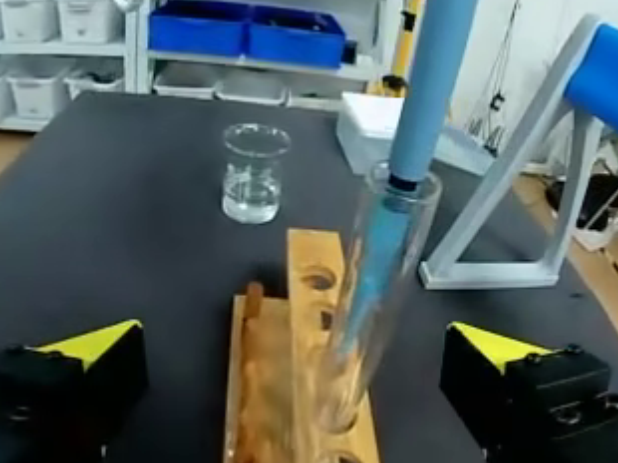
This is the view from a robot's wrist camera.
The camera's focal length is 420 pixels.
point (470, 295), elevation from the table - 0.0 cm
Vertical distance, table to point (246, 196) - 3.1 cm
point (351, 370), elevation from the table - 13.1 cm
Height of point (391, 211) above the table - 20.1 cm
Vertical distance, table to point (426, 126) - 22.5 cm
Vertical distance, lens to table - 25.8 cm
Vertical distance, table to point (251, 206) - 2.1 cm
